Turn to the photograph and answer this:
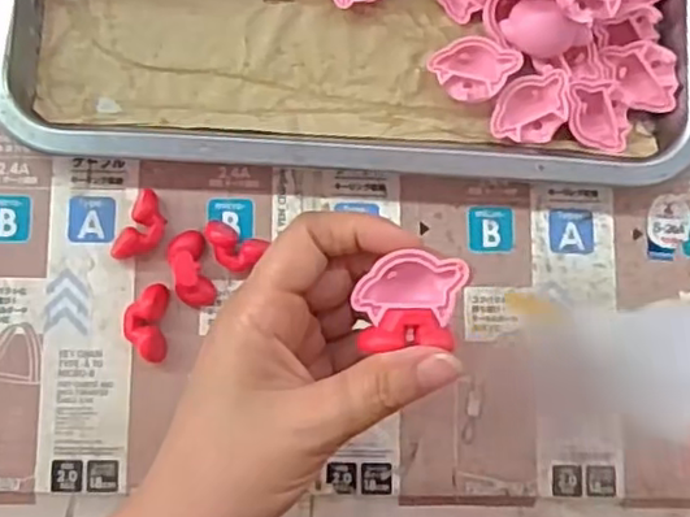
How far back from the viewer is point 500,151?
1.119 ft

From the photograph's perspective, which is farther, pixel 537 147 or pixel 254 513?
pixel 537 147

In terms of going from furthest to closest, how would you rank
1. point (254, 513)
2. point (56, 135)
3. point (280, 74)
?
point (280, 74) > point (56, 135) > point (254, 513)

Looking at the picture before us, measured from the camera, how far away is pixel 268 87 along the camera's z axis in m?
0.338

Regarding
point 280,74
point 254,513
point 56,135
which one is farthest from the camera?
point 280,74

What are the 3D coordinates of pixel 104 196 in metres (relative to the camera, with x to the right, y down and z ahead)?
(-0.106, -0.028, 0.332)

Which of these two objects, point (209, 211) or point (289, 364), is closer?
point (289, 364)

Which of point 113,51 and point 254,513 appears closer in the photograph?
point 254,513

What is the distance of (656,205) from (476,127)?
0.089m

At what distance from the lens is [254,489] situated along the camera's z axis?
0.243 meters

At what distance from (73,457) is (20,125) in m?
0.139

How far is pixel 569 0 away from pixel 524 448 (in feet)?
0.621

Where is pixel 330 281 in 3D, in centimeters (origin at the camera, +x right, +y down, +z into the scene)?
(-0.6, 0.7, 27.3)

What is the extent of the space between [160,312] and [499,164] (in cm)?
15.7

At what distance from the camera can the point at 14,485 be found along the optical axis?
32.3cm

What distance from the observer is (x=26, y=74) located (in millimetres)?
319

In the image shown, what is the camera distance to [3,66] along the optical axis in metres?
0.308

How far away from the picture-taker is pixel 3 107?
12.01 inches

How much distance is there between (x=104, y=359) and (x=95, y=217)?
2.39 inches

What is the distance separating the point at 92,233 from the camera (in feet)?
1.084

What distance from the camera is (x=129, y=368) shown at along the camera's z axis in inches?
13.00

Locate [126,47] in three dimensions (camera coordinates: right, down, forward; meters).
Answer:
(-0.097, -0.094, 0.330)

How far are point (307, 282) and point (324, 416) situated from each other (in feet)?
0.146
